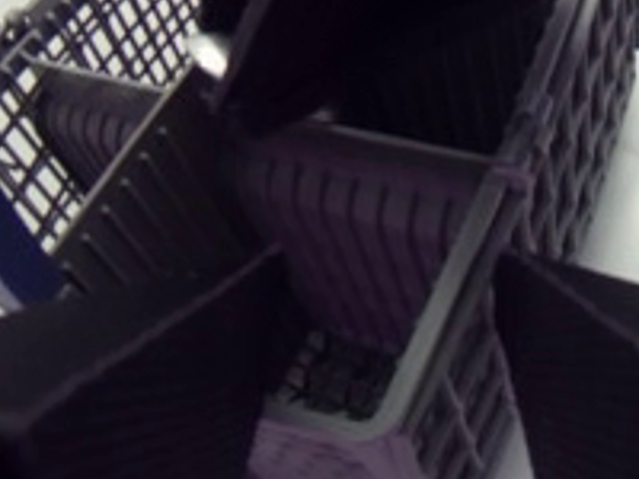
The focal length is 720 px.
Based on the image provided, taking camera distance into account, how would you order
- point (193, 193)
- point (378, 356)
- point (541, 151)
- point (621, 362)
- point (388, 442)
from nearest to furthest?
1. point (621, 362)
2. point (388, 442)
3. point (541, 151)
4. point (193, 193)
5. point (378, 356)

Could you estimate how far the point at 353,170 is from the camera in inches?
6.05

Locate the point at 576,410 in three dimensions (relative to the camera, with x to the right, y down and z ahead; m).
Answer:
(0.028, 0.020, 0.076)

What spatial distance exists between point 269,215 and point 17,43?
0.297 ft

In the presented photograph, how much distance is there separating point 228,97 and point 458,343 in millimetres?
57

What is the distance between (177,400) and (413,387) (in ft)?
0.161

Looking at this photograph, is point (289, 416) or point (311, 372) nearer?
point (289, 416)

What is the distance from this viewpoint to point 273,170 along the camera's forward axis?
0.536 feet

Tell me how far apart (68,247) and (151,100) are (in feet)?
0.176

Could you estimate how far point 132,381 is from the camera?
0.061m

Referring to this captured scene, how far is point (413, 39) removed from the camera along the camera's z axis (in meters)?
0.112

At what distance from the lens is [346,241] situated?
0.548 ft

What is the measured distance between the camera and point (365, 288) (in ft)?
0.607

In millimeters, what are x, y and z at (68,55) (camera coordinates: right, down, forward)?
(-77, -52, 205)

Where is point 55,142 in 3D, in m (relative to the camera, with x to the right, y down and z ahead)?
(-0.077, -0.026, 0.200)

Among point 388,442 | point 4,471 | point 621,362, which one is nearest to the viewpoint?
point 4,471

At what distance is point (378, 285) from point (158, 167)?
0.204 feet

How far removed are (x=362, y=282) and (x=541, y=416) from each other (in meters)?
0.094

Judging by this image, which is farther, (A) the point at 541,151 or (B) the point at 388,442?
(A) the point at 541,151

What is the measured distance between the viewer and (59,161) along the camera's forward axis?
0.684ft

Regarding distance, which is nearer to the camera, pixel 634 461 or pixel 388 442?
pixel 634 461

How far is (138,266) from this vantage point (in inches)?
6.11

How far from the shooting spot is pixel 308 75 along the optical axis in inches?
4.57
